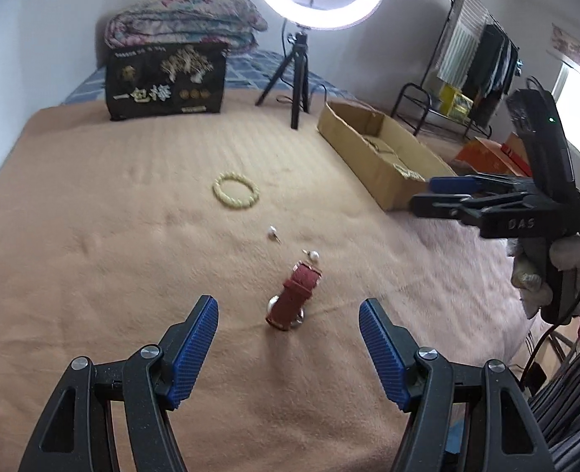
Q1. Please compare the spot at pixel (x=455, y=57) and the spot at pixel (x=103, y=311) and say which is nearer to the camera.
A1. The spot at pixel (x=103, y=311)

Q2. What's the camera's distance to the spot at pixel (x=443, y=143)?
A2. 75.6 in

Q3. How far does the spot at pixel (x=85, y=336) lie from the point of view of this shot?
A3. 5.8 in

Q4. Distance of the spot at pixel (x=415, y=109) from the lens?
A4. 82.3 in

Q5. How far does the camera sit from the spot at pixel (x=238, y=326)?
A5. 7.7 in

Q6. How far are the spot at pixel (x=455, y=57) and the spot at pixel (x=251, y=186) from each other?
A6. 89.0 in

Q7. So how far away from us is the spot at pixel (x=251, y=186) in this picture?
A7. 12.3 in

